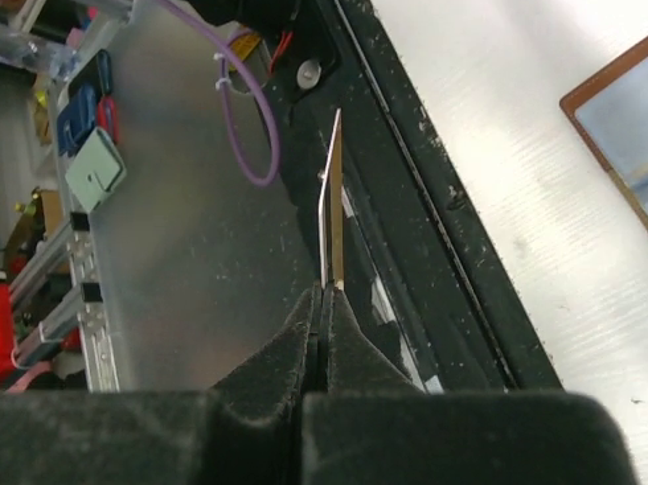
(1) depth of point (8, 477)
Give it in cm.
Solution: 3.2cm, roughly.
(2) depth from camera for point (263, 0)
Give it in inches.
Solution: 18.6in.
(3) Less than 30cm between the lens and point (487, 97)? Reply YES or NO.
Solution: NO
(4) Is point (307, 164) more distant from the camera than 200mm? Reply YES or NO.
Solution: YES
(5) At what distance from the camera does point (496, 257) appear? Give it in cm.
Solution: Point (496, 257) sits about 36.2cm away.
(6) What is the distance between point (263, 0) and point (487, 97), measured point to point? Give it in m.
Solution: That's roughly 0.233m.
